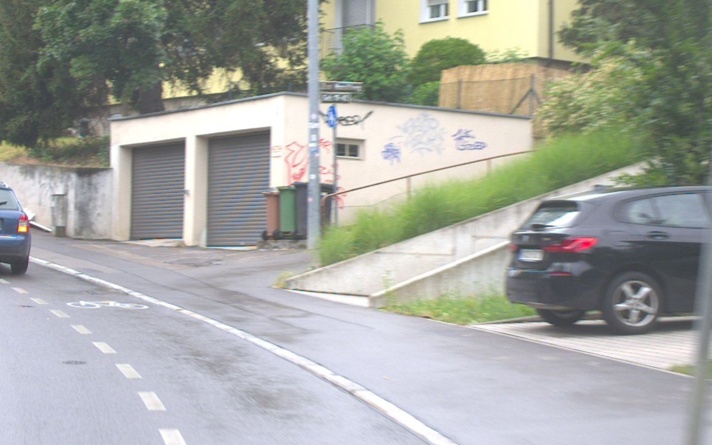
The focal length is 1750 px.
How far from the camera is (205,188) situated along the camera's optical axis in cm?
3624

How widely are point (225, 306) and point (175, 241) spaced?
593 inches

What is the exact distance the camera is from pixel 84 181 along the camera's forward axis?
39330 millimetres

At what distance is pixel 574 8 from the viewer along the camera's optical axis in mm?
46323

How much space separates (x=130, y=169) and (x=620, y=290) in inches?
916

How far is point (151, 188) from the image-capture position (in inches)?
1529

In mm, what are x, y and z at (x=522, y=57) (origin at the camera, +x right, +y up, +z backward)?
(4139, 4065, -43464)

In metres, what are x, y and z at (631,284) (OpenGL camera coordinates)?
(2.67, -0.60, -17.00)

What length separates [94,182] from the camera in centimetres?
3879

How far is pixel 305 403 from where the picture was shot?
12496 millimetres

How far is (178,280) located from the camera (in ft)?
87.3

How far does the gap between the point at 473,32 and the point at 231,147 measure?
1382 centimetres

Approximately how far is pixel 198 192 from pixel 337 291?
38.1 ft

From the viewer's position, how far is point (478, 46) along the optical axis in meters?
42.4

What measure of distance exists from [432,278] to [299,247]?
10.00 m

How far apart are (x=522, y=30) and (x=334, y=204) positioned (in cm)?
1706

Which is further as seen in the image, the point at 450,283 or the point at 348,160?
the point at 348,160

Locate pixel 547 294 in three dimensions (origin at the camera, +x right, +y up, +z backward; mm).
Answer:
(1903, -716, -17458)

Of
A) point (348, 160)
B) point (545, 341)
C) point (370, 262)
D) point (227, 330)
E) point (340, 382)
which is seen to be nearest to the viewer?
point (340, 382)

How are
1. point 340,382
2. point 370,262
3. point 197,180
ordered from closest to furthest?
point 340,382 → point 370,262 → point 197,180

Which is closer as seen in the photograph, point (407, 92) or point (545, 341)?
point (545, 341)

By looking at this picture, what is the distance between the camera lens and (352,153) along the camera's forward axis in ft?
126

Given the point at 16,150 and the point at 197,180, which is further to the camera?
the point at 16,150
